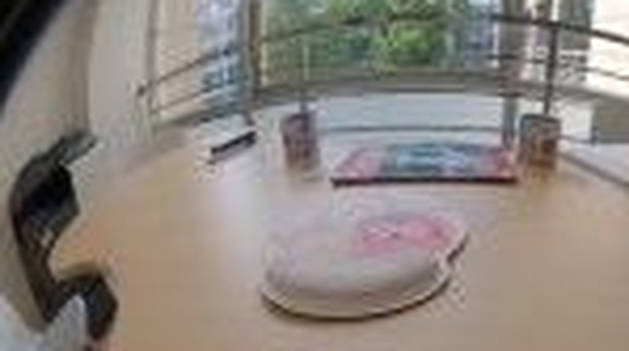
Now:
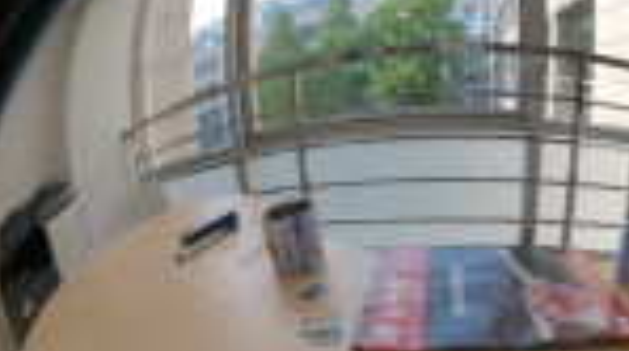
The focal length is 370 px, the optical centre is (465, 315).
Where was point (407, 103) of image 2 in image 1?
[407, 65]
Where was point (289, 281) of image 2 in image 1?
[295, 162]
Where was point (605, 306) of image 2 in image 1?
[501, 169]
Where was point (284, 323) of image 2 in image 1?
[290, 178]
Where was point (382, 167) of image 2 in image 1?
[375, 116]
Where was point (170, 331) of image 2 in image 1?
[207, 192]
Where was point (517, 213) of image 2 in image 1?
hidden
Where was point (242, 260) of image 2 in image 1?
[261, 156]
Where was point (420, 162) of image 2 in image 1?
[409, 113]
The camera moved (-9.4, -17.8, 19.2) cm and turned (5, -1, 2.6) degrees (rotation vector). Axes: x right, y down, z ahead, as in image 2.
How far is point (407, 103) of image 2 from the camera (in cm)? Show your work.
Same point in image 1: (407, 65)
Lens distortion: too large to triangulate
Depth ≈ 153.8 cm
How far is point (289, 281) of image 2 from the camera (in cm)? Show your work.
Same point in image 1: (295, 162)
Lens distortion: too large to triangulate
Depth ≈ 44.4 cm
